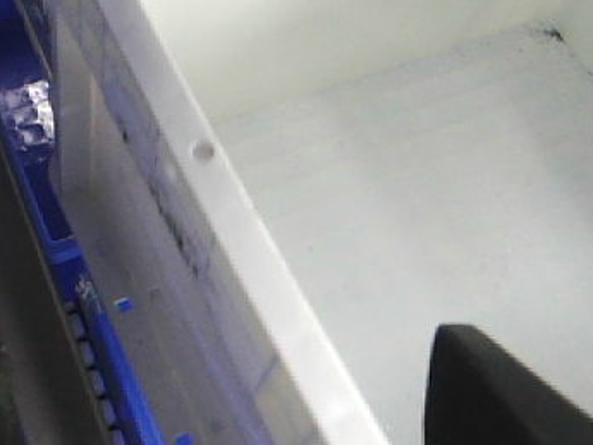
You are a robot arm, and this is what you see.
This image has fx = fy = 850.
How far from the point at 40,397 is the point at 354,426? Measure in mm.
230 mm
How far from the point at 511,219 is the point at 348,339? Measure in mm.
130 mm
How far from the point at 490,133 is the point at 143,358? Measure in mm.
249 mm
Give me the range from the camera to the point at 490,133. Measure in mm.
The camera is 526 mm from the point at 490,133.
